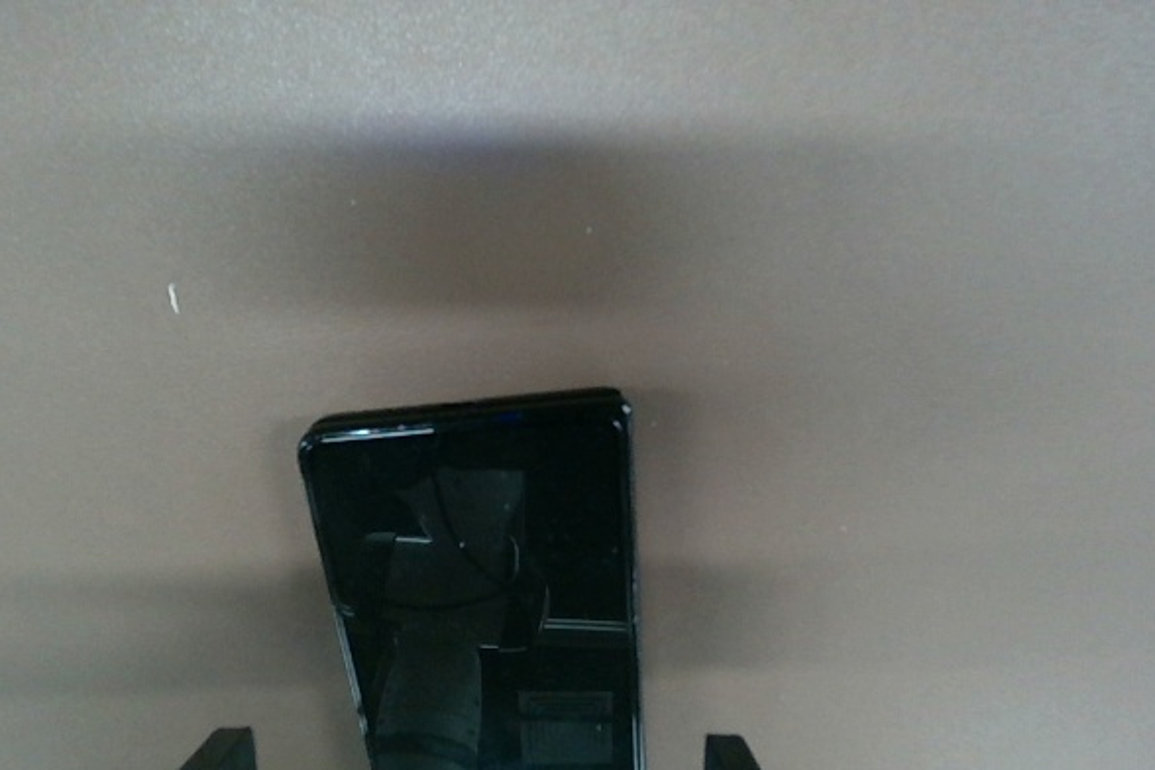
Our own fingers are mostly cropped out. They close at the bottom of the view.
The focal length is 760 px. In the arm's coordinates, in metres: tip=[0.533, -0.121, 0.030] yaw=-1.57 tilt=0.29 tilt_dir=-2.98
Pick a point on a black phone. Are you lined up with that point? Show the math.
Black phone: at (486, 651)
Going straight down, the gripper lands at: (487, 679)
Offset right in the picture ≈ 0.000 m
Offset up in the picture ≈ 0.008 m
Picture right, in the arm's axes = (cos(yaw), sin(yaw)) = (cos(-1.57), sin(-1.57)) = (0.001, -1.000)
Picture up, in the arm's axes = (-sin(yaw), cos(yaw)) = (1.000, 0.001)
Move = offset right × picture right + offset up × picture up = 0.000 × (0.001, -1.000) + 0.008 × (1.000, 0.001) = (0.008, 0.000) m
New position = tip + move = (0.533, -0.121) + (0.008, 0.000) = (0.541, -0.121) m
Distance to move = √(0.008² + 0.000²) = 0.008 m
Lined up (within 0.02 m)? 0.008 < 0.02, so yes
